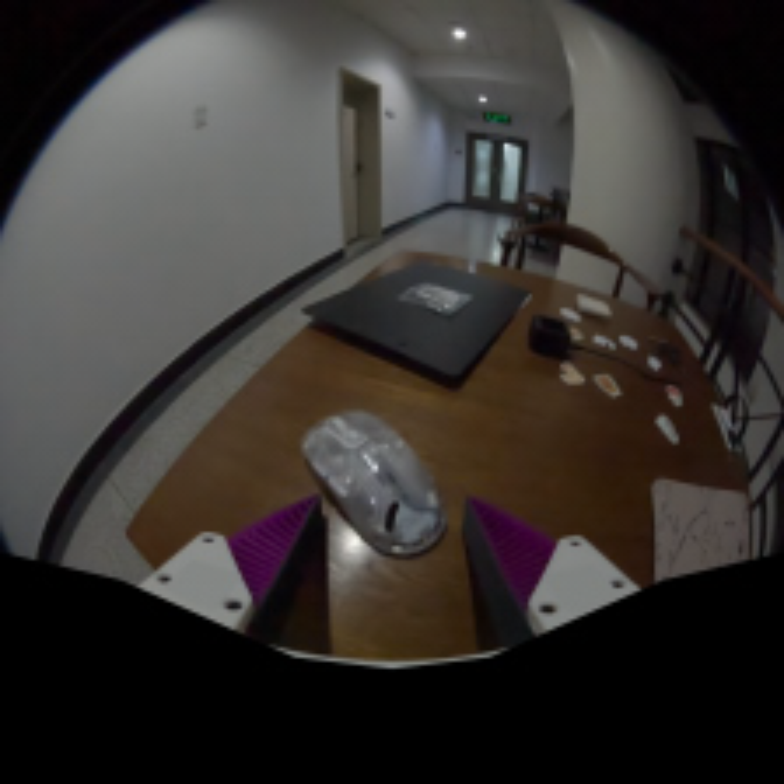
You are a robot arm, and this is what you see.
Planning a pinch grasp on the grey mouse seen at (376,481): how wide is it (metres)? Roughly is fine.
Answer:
Around 0.06 m, I'd say.
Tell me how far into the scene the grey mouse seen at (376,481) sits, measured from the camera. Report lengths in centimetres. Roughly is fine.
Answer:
19 cm from the camera.
